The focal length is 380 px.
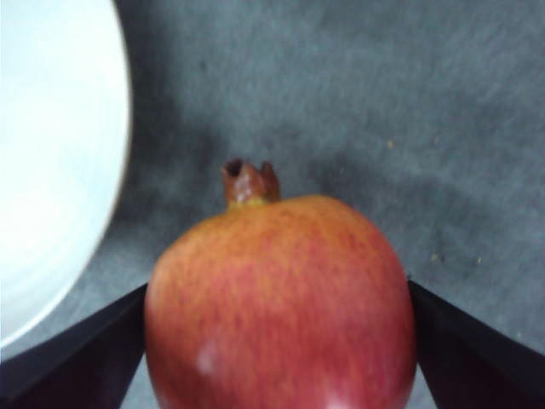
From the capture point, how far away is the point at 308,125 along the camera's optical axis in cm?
14.2

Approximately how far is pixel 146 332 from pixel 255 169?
5.0 cm

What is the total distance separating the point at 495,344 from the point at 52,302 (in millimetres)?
136

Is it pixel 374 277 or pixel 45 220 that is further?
pixel 45 220

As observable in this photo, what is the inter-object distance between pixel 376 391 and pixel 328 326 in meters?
0.017

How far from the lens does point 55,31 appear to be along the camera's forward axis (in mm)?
137

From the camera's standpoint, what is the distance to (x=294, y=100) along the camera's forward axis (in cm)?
14.1

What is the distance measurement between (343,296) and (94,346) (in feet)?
0.189

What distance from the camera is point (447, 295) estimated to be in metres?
0.148

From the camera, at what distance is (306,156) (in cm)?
14.4

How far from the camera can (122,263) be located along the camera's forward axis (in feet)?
0.510

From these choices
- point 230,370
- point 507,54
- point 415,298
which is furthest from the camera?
point 507,54

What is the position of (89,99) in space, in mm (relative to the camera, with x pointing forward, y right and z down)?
(137, -67, -37)

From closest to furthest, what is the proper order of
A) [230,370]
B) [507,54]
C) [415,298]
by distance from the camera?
[230,370] < [415,298] < [507,54]

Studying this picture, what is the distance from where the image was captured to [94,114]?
0.451ft

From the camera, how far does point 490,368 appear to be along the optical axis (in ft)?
0.265

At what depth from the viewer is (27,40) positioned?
142mm

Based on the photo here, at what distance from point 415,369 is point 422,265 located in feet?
0.192

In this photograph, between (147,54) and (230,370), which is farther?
(147,54)

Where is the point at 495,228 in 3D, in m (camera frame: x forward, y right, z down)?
(0.143, 0.079, 0.009)

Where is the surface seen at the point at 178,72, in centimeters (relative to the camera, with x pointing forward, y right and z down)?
(14.3, -3.8, -4.8)

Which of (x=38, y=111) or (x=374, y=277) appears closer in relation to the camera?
(x=374, y=277)

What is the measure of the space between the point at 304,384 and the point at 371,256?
3.4cm
